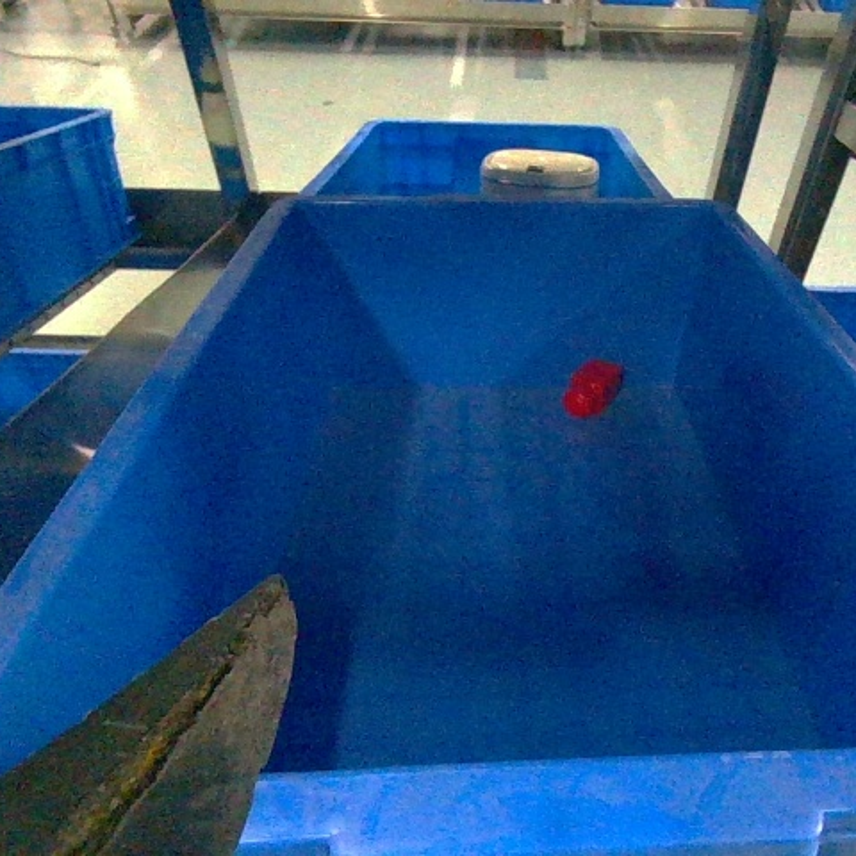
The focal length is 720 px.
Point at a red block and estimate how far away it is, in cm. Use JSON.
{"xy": [592, 386], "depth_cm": 61.7}
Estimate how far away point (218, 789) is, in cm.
7.9
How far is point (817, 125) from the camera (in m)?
0.890
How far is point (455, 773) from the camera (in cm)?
18.4
